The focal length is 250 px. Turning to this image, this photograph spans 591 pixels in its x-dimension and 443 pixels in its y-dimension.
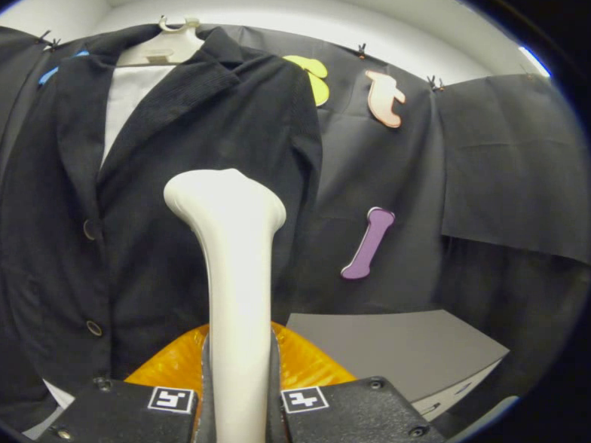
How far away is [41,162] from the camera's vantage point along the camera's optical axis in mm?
150

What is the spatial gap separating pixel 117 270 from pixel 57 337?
0.144 metres

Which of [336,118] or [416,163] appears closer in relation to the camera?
[336,118]

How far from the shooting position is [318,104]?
27.95 inches

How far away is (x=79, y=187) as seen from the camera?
0.156 meters

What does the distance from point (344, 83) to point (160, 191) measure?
808 mm

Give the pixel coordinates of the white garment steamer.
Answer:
(231, 285)

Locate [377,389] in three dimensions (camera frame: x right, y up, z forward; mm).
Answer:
(34, -66, 65)

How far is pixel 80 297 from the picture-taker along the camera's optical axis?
164 mm

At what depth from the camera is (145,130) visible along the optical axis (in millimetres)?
186

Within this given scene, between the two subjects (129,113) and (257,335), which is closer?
(257,335)

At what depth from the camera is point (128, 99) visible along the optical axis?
195mm

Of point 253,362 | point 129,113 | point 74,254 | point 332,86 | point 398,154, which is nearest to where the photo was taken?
point 253,362

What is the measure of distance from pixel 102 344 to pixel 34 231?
6.34 inches

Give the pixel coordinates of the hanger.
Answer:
(166,44)

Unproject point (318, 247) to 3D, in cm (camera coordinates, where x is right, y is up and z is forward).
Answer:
(7.3, -9.1, 76.3)

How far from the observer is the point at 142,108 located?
183mm

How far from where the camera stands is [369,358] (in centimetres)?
34.8

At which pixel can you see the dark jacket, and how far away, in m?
(147,202), 0.196 m

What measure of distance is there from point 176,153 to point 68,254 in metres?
0.162
